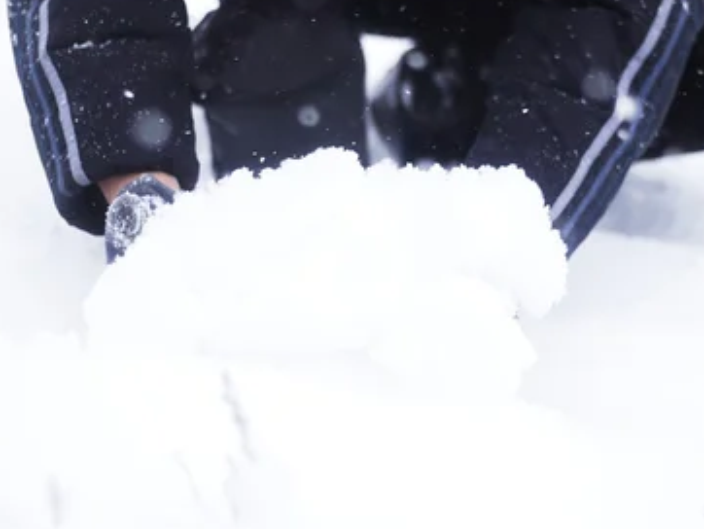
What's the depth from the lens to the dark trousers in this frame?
roughly 1.83 m
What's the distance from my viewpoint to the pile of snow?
roughly 1.35 m
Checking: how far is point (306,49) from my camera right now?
roughly 1.70 m
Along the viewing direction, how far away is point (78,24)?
roughly 1.52 m
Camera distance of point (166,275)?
roughly 1.36 m
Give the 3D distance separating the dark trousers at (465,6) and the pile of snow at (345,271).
roughly 0.56 m
